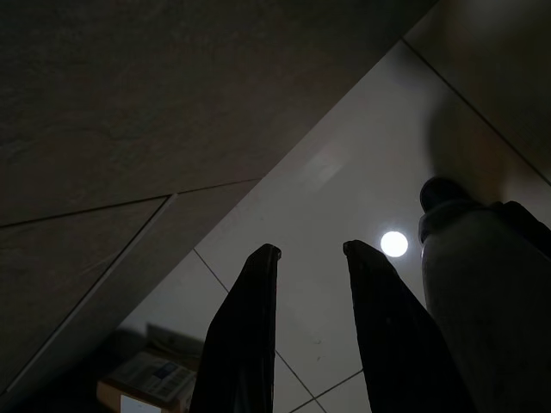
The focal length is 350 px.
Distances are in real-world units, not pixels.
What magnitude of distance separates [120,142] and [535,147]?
59.9cm

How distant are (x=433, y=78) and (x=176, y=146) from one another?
0.47 m

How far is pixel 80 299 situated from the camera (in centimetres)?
44.6

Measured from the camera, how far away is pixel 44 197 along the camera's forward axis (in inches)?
8.60

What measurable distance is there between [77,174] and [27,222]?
47 mm

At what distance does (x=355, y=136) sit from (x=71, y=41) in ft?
1.75

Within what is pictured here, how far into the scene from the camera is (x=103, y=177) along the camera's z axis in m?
0.25

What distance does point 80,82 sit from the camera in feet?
0.55

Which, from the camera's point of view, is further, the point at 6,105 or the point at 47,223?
the point at 47,223

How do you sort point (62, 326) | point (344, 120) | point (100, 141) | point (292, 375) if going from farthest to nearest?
1. point (292, 375)
2. point (344, 120)
3. point (62, 326)
4. point (100, 141)

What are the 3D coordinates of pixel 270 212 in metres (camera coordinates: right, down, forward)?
(-0.018, 0.011, 0.706)

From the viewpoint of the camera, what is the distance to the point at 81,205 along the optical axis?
0.26 m

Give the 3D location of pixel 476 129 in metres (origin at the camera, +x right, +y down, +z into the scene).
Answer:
(0.320, -0.126, 0.565)

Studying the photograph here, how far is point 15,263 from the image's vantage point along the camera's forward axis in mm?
259

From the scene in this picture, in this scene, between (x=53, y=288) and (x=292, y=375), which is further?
(x=292, y=375)

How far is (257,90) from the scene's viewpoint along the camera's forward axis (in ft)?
1.01

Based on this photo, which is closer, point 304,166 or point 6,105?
point 6,105

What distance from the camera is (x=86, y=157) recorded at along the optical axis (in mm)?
216

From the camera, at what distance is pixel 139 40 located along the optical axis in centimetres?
17.1

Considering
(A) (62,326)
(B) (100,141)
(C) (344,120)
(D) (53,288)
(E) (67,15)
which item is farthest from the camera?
(C) (344,120)

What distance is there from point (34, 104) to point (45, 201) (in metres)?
0.09

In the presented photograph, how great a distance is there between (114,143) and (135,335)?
0.81 m

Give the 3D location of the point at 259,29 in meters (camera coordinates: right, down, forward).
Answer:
(-0.013, -0.118, 0.232)
